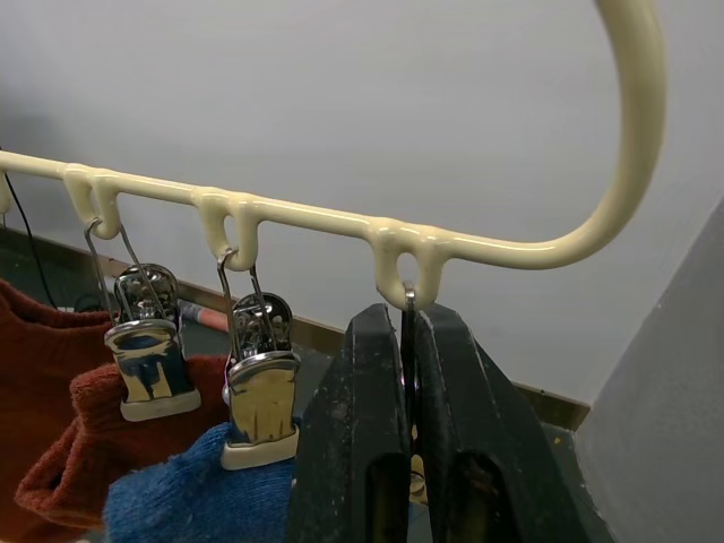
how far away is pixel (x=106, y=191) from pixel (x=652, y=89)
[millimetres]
approx 119 millimetres
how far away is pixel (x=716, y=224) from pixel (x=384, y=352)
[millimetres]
approx 834 millimetres
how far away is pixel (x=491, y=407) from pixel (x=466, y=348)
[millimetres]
approx 13 millimetres
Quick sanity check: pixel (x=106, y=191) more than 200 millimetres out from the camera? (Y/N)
N
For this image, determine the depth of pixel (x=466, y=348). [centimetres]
I'd say 7.7 centimetres.
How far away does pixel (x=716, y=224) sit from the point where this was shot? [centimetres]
Depth: 69.1 centimetres.
